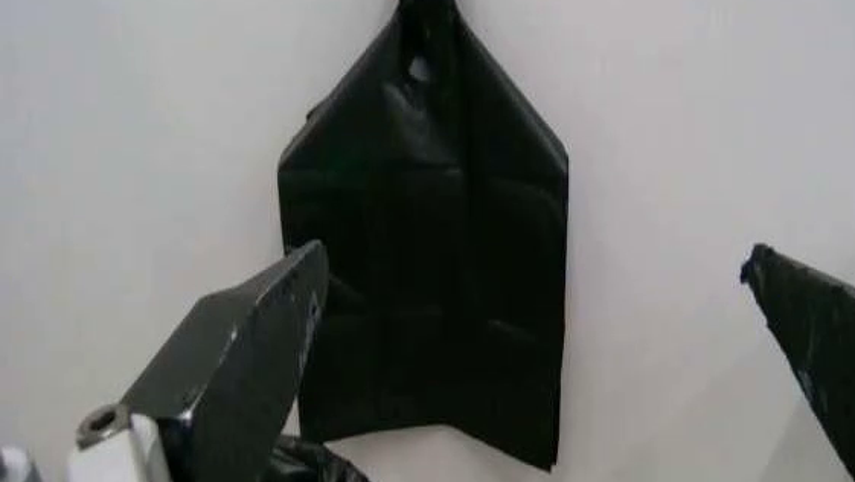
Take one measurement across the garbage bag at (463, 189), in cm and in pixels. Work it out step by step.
True size ≈ 28.7 cm
Opposite edges: (279, 184), (567, 193)
Apparent size = sqrt((567 - 279)^2 + (193 - 184)^2) = 288 px
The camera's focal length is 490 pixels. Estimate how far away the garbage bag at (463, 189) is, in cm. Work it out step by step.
Depth = focal length * true size / apparent size = 490 * 28.7 / 288 = 48.8 cm
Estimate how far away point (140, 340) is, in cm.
62.1
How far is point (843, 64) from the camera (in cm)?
46.2
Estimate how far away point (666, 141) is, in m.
0.495
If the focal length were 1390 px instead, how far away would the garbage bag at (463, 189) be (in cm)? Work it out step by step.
Depth = focal length * true size / apparent size = 1390 * 28.7 / 288 = 138.5 cm
